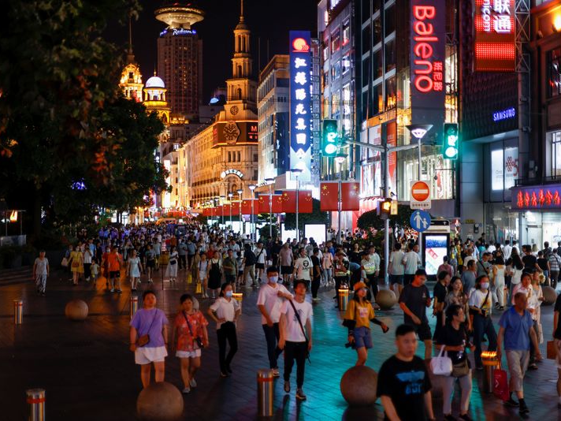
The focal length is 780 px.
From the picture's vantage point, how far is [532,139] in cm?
4181

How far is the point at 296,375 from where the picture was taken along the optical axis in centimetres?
1142

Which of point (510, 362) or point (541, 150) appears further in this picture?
point (541, 150)

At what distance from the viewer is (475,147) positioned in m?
50.0

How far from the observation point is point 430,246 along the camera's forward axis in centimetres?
2650

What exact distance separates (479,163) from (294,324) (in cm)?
4182

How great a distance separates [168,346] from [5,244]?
876 inches

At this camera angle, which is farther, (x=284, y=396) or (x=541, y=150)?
(x=541, y=150)

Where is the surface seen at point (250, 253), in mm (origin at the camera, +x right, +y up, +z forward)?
(-1117, -1581, 28553)

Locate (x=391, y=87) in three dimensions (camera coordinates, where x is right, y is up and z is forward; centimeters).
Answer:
(836, 931, 5867)

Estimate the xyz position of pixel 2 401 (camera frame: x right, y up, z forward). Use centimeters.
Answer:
(-376, -258, 1046)

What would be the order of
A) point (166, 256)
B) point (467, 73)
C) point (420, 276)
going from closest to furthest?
point (420, 276)
point (166, 256)
point (467, 73)

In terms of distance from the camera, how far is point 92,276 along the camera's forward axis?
108 ft

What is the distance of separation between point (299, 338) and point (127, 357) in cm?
457

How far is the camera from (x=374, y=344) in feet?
50.4

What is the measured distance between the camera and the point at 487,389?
11145mm

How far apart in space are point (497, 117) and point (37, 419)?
1596 inches

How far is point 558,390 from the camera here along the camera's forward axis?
10.3 m

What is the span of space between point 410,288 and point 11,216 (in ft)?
105

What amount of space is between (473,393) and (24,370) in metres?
7.14

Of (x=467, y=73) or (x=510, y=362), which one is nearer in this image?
(x=510, y=362)

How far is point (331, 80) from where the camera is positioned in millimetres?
75298

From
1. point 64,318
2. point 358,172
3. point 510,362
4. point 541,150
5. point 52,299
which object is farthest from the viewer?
point 358,172
